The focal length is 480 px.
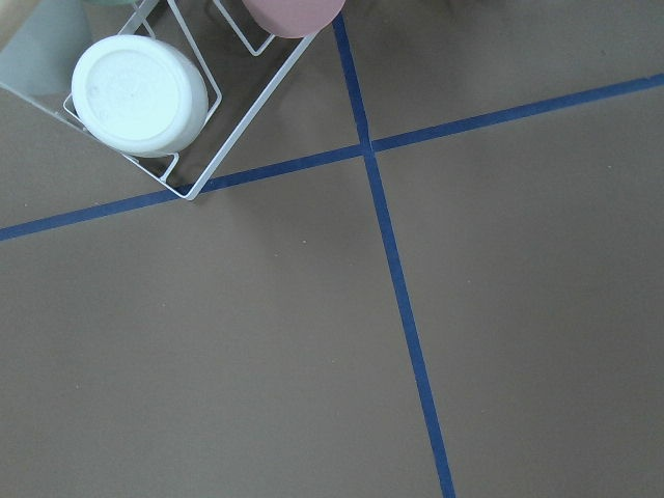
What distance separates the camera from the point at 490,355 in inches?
15.19

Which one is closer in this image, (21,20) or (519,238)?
(21,20)

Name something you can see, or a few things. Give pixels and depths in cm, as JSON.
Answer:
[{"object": "cup rack", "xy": [246, 120], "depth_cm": 39.5}]

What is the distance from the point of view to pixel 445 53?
397 millimetres

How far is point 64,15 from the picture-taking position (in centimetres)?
29.0

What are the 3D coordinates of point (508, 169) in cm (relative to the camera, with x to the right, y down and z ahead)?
(14.3, -6.7, 39.1)

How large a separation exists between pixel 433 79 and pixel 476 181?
9.1 cm

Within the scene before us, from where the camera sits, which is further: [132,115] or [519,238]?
[519,238]

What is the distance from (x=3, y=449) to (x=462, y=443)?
0.376 meters

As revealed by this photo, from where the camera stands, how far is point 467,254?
0.390m

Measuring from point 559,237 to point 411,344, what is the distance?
0.483ft

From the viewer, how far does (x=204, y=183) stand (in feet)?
1.308

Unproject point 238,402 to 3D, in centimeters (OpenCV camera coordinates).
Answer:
(-7.7, 12.2, 39.2)

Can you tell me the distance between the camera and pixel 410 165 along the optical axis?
15.52 inches

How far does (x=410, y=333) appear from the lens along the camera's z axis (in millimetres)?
389

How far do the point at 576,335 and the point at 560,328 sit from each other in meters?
0.013

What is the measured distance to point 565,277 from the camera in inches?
15.20
